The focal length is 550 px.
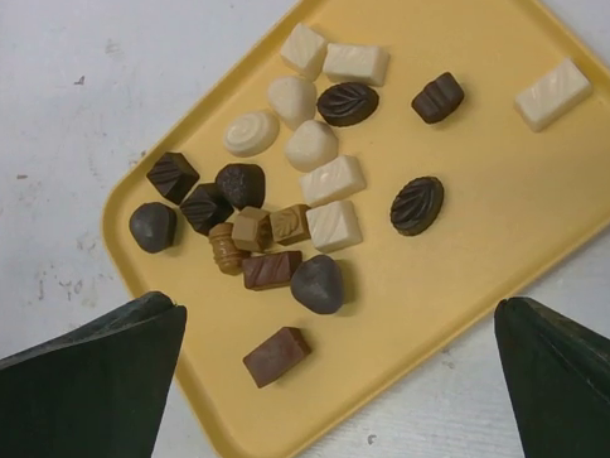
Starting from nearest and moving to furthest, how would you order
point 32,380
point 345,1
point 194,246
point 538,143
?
point 32,380, point 538,143, point 345,1, point 194,246

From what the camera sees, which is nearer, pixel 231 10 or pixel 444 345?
pixel 444 345

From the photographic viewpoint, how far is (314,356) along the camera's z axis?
12.83 inches

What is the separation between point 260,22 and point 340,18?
6.2cm

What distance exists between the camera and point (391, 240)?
312 millimetres

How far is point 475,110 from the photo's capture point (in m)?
0.298

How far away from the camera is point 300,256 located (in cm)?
33.3

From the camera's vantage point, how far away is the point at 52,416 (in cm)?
8.8

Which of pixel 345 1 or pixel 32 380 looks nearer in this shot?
pixel 32 380

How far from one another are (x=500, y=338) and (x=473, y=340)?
0.487 ft

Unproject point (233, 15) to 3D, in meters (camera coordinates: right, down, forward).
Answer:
(-0.048, -0.147, 0.383)

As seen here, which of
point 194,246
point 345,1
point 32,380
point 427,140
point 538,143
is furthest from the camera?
point 194,246

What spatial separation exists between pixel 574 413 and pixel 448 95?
21.9 centimetres

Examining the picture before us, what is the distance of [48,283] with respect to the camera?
43.3cm

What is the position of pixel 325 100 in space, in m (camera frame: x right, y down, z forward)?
(0.013, -0.076, 0.324)

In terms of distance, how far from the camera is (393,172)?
0.316 m

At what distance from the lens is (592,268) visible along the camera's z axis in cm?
26.5

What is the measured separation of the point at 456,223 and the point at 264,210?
118 mm

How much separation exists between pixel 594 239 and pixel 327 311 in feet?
0.478

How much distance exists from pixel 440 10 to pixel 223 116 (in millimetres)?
155

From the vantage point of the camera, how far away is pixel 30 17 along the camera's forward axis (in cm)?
47.7

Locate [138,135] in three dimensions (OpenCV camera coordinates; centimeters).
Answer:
(-12.1, -6.8, 41.0)

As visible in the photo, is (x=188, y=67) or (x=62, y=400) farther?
(x=188, y=67)
